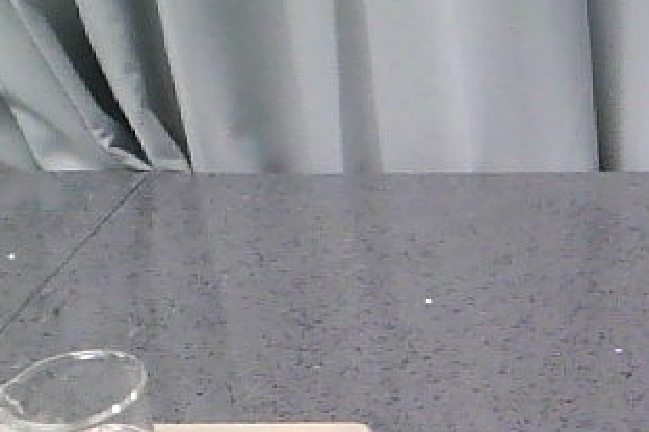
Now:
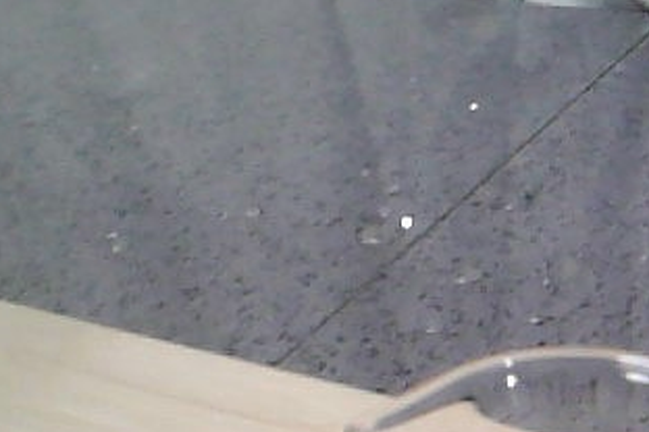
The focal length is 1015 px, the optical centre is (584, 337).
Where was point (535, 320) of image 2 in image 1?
[66, 379]
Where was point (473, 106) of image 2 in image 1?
[11, 256]
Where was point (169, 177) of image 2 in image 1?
out of view
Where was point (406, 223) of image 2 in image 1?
out of view
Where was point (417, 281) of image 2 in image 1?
out of view
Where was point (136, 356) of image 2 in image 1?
out of view
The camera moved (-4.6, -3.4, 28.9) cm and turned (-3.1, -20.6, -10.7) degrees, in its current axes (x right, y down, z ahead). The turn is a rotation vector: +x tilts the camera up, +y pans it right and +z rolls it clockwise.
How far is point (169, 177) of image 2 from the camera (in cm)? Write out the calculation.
Match in image 1: out of view, so can't triangulate
Depth ≈ 35.6 cm
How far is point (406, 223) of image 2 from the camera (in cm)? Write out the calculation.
Match in image 1: out of view, so can't triangulate
Depth ≈ 32.1 cm
